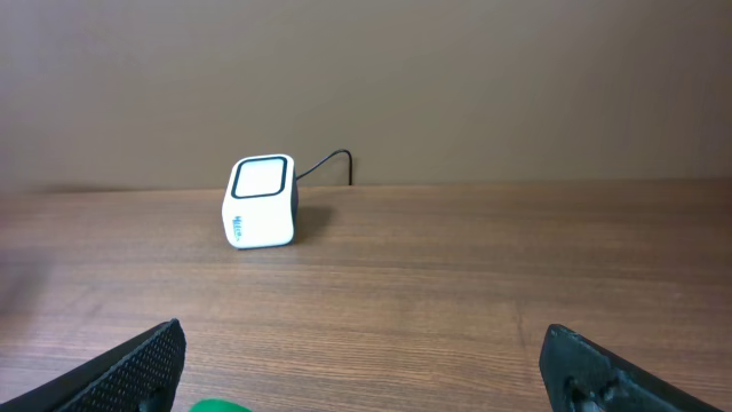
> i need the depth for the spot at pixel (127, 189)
It's about 72.9 centimetres away.
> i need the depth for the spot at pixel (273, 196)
It's about 47.5 centimetres away.
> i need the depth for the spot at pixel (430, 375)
It's about 29.1 centimetres away.
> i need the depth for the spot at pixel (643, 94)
It's about 50.7 centimetres away.
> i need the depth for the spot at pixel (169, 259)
It's about 48.2 centimetres away.
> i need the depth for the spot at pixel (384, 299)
It's about 37.5 centimetres away.
